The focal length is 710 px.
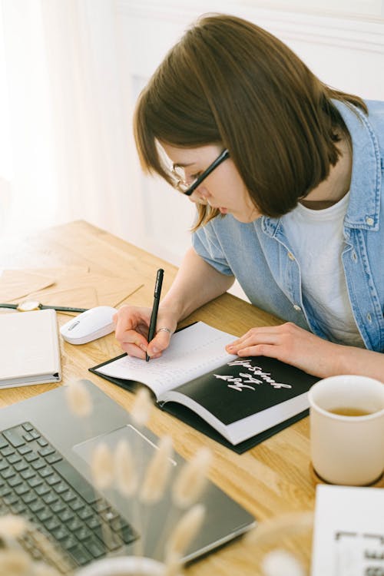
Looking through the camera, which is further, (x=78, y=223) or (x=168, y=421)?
(x=78, y=223)

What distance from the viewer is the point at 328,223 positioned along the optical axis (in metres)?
1.24

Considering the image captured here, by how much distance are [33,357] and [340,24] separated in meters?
1.32

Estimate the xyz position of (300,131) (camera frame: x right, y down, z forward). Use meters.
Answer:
(0.16, -0.23, 1.06)

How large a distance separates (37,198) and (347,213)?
2.20 meters

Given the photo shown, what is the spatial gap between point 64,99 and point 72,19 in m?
0.32

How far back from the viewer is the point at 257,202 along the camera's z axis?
1.12 meters

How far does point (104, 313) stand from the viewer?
1344 millimetres

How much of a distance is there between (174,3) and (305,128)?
5.80 feet

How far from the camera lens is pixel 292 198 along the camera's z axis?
113 cm

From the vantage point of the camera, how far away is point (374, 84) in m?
1.94

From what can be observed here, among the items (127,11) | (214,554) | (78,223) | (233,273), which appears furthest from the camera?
(127,11)

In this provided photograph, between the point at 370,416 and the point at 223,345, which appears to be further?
the point at 223,345

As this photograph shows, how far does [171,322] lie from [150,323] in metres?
0.04

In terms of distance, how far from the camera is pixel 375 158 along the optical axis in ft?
3.69

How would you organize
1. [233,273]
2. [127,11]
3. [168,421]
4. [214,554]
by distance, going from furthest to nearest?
[127,11] > [233,273] > [168,421] > [214,554]

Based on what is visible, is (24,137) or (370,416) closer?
(370,416)

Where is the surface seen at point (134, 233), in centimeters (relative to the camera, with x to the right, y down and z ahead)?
(-27, -25, 336)

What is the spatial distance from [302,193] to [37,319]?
0.56m

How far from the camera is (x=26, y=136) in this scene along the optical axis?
3016mm

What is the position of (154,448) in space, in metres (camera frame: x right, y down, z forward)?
(-0.05, 0.22, 0.97)

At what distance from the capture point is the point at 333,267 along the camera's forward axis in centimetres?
125

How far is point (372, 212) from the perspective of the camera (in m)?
1.13
